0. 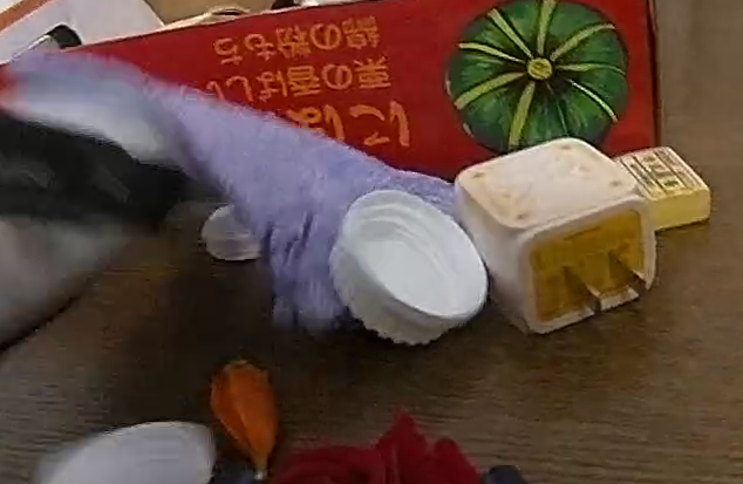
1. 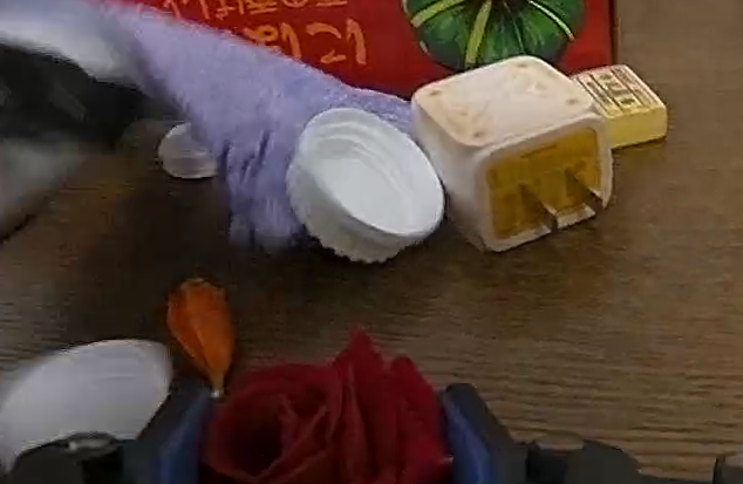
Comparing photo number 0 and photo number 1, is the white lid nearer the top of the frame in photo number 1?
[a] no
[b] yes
b
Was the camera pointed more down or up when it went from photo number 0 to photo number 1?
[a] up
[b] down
b
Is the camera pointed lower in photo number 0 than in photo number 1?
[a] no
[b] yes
a
